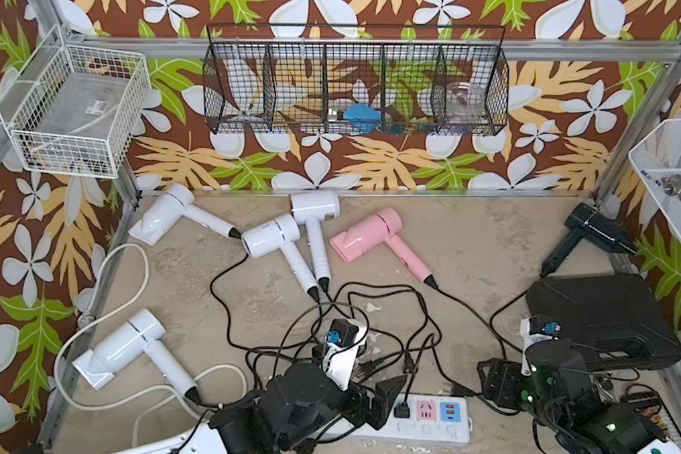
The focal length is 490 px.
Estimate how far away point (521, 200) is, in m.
1.232
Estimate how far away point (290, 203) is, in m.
1.124
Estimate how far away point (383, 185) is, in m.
1.266
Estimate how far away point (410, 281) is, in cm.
106.8
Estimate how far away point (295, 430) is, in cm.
62.0
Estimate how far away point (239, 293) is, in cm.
105.5
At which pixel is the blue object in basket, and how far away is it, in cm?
(365, 118), 95.7 cm
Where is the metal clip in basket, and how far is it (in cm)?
(675, 184), 87.4 cm
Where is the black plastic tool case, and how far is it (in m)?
(607, 322), 0.942 m
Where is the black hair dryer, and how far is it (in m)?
(586, 220), 1.110 m
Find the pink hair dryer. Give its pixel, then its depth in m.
(380, 229), 1.094 m
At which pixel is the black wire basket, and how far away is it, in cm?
(371, 80), 98.8 cm
